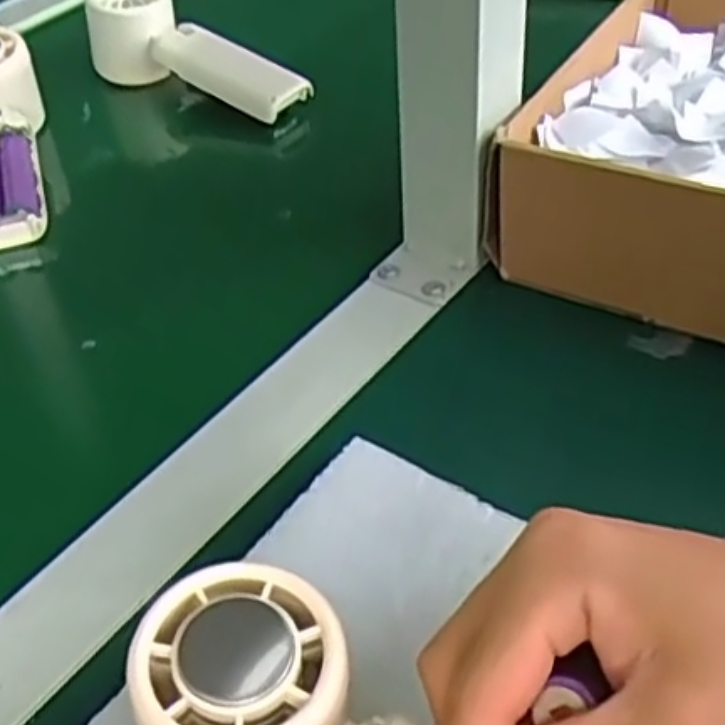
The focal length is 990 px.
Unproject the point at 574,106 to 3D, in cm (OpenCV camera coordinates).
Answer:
(10.1, -12.2, 47.1)

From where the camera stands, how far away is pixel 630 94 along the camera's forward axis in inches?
18.64

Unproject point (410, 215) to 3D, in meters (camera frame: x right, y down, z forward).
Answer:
(0.023, -0.070, 0.466)

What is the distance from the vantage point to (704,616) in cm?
22.5

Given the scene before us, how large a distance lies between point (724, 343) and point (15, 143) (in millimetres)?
385

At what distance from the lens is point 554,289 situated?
0.444 meters

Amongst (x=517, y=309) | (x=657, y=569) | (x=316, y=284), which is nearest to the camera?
(x=657, y=569)

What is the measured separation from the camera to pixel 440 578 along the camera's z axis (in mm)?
329

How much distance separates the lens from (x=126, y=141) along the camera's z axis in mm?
679

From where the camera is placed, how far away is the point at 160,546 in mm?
356

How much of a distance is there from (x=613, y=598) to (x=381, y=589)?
115 mm

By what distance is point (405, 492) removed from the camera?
356 mm

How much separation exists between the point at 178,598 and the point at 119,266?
1.505 feet

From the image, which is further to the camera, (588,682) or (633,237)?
(633,237)

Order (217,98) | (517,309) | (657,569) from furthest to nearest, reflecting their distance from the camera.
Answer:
(217,98), (517,309), (657,569)

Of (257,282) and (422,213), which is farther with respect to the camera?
(257,282)

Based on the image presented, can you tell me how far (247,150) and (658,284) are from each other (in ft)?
0.955

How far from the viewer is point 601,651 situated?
234 millimetres

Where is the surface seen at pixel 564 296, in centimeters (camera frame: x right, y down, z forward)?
(9.0, -3.0, 44.4)

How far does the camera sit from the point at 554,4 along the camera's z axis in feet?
2.322

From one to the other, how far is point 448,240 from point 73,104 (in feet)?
1.094

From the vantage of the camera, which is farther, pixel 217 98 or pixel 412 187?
pixel 217 98

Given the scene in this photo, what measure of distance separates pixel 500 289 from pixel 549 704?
9.71 inches
